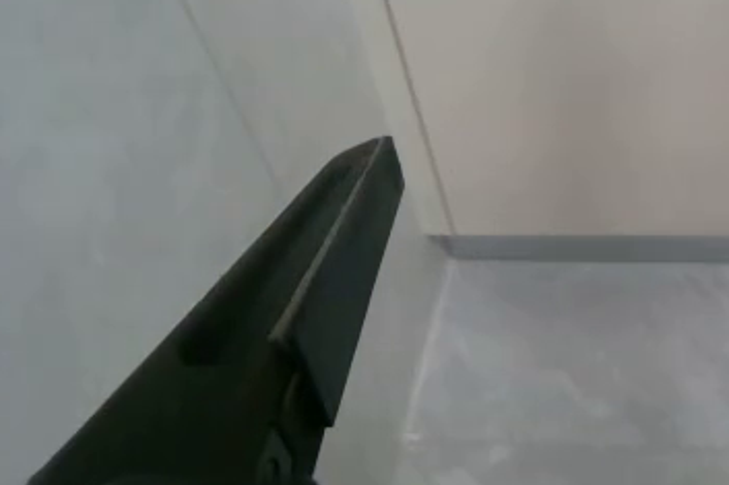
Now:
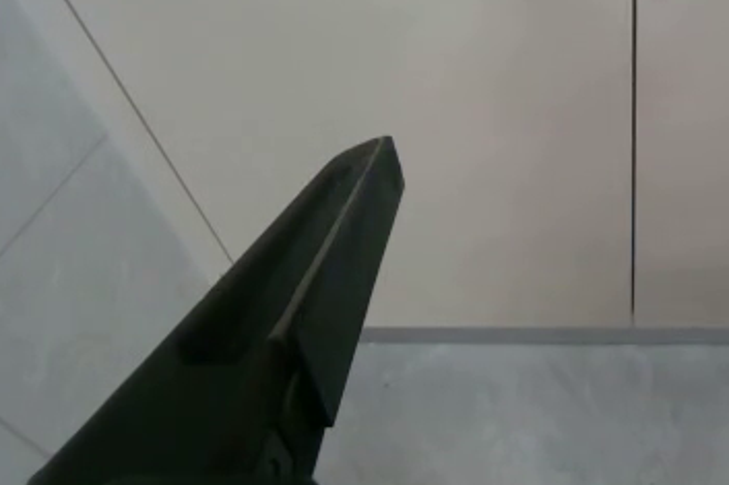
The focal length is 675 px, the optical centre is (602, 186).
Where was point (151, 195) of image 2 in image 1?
[391, 106]
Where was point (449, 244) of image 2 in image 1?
[637, 150]
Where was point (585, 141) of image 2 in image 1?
out of view
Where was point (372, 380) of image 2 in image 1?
[534, 290]
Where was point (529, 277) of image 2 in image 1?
[697, 183]
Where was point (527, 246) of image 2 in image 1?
[702, 153]
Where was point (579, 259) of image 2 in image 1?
out of view
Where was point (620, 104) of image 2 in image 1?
out of view
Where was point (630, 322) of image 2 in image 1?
out of view
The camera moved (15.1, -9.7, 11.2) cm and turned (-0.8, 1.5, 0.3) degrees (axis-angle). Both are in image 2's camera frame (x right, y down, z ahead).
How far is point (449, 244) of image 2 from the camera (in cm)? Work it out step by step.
Match in image 1: (637, 150)
Lens distortion: small
Without the rotation = (637, 150) rotated by (0.8, -1.5, -0.3) degrees = (619, 140)
Shift in x = 619 - 449 = 170 px
Pixels from centre = 619 - 602 = 17 px
Depth = (focal length · move right - pixels from centre · move ahead) / shift = (675 · 15.1 - 17 · 11.2) / 170 = (10192.5 - 190.4) / 170 = 10002.1 / 170 = 58.8 cm
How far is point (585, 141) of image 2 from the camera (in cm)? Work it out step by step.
Match in image 1: out of view, so can't triangulate
Depth ≈ 50.6 cm
